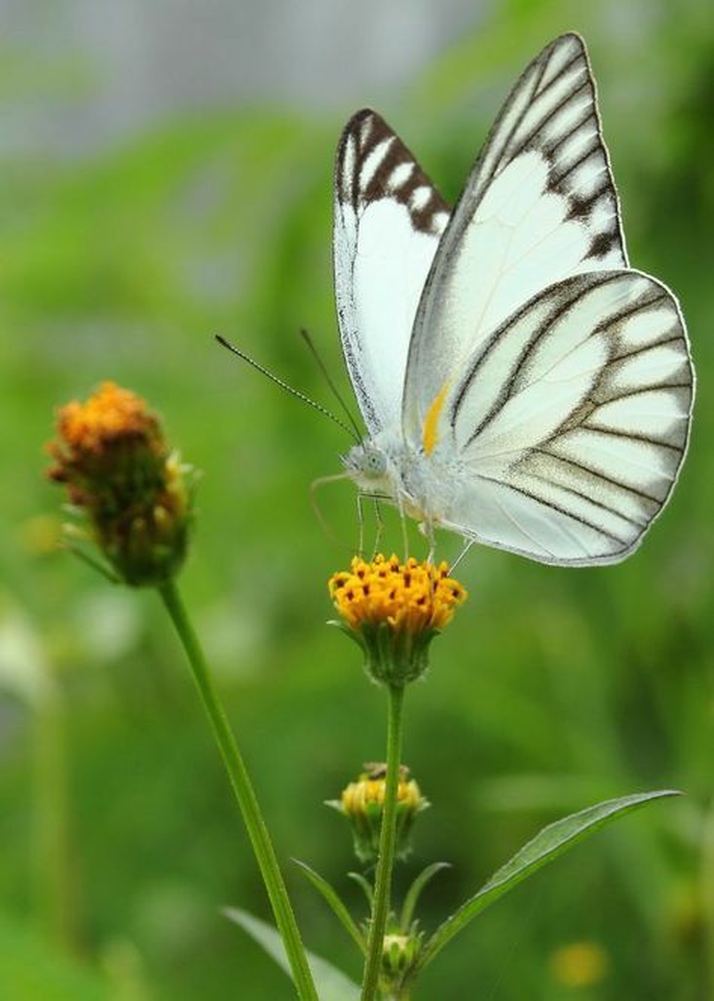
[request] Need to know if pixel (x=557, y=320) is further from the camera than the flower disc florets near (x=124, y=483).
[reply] Yes.
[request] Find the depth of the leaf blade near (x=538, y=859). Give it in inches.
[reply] 5.8 in.
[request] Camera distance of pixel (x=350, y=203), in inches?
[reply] 8.0 in.
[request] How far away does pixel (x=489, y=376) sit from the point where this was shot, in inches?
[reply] 8.2 in.
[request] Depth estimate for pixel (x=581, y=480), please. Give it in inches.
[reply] 8.0 in.
